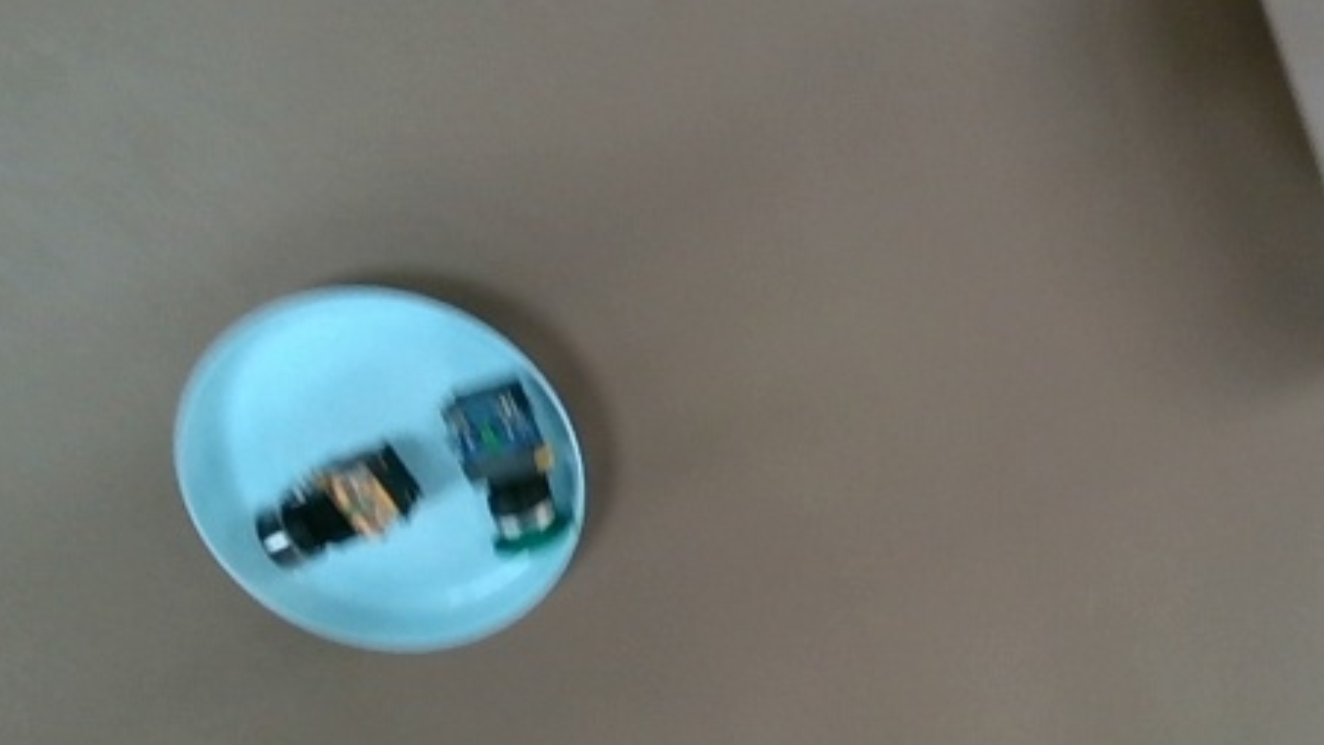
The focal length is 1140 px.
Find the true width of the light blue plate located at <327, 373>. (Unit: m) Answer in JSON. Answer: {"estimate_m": 0.186}
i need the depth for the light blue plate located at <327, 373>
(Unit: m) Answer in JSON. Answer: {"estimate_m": 0.520}
